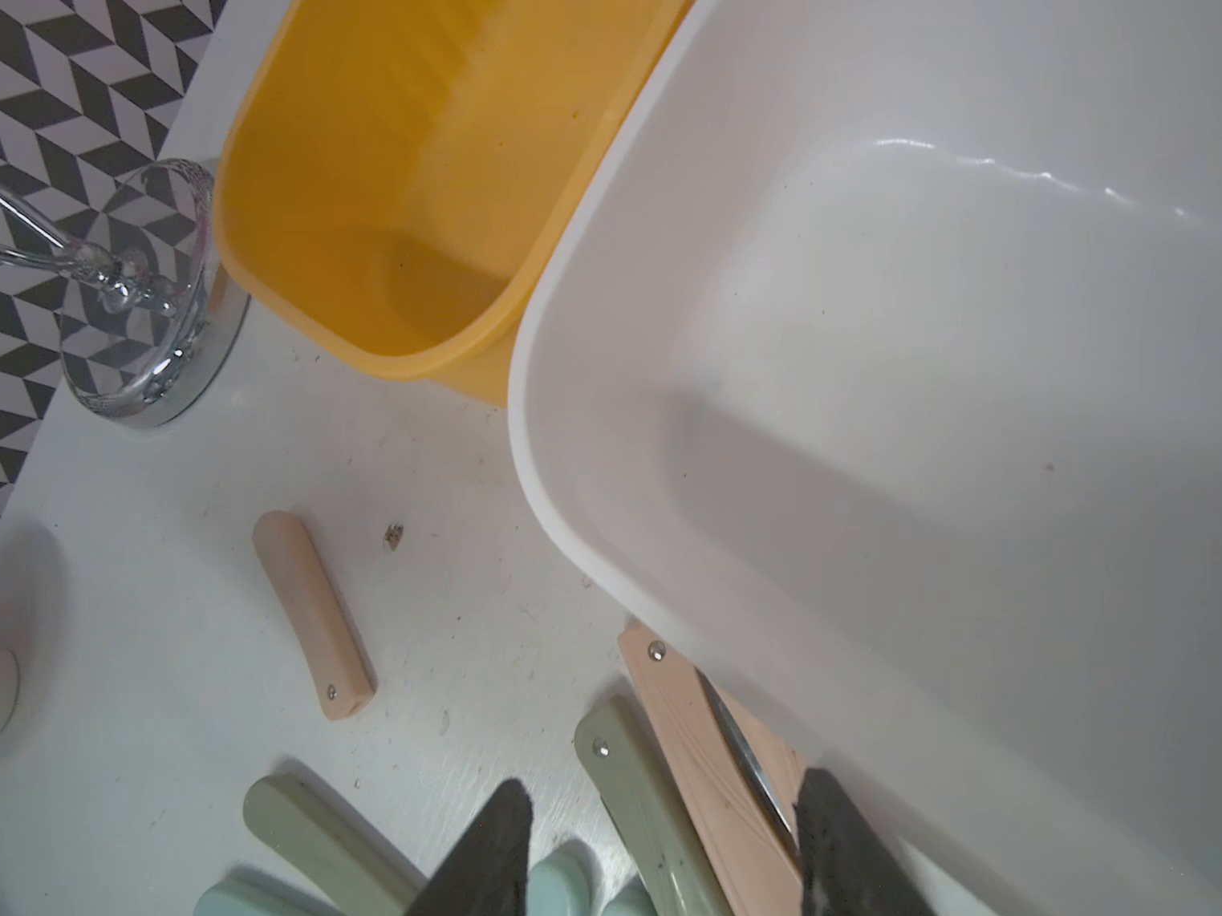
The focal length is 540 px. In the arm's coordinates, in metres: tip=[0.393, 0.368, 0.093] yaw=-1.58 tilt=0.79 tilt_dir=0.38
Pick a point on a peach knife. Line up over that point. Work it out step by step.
Peach knife: at (704, 724)
Going straight down, the gripper lands at: (712, 738)
Offset right in the image ≈ -0.003 m
Offset up in the image ≈ 0.004 m
Image right, in the arm's axes = (cos(yaw), sin(yaw)) = (cos(-1.58), sin(-1.58)) = (-0.009, -1.000)
Image up, in the arm's axes = (-sin(yaw), cos(yaw)) = (1.000, -0.009)
Move = offset right × image right + offset up × image up = -0.003 × (-0.009, -1.000) + 0.004 × (1.000, -0.009) = (0.004, 0.003) m
New position = tip + move = (0.393, 0.368) + (0.004, 0.003) = (0.397, 0.371) m
Distance to move = √(0.004² + 0.003²) = 0.005 m
Lined up before the move (within 0.02 m)? 0.005 < 0.02, so yes
